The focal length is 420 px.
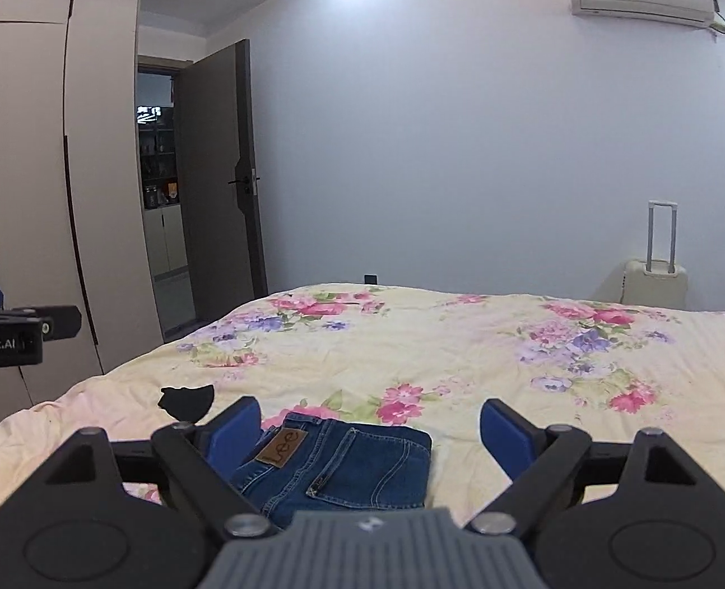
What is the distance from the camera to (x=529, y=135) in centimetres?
204.9

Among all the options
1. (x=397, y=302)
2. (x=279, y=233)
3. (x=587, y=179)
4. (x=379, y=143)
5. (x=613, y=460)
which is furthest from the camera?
(x=279, y=233)

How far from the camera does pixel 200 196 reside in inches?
111.98

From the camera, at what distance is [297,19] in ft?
8.097

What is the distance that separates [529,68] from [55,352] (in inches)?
109.26

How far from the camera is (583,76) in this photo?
182.2cm

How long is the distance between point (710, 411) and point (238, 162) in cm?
271.1

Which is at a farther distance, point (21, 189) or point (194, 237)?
point (194, 237)

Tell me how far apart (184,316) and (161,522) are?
3618mm

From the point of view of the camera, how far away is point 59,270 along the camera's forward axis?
4.982 ft

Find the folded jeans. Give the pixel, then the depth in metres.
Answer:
(343, 465), 0.529 metres

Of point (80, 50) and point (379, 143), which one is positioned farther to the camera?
point (379, 143)

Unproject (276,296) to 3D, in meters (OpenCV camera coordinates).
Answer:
(-0.297, 0.005, 1.428)

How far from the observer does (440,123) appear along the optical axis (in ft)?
7.375

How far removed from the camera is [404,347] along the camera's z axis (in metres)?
0.962

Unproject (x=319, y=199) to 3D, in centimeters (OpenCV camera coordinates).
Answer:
(-28.6, -62.2, 270.1)

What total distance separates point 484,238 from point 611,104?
1.083 meters

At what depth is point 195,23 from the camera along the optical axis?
8.627 feet
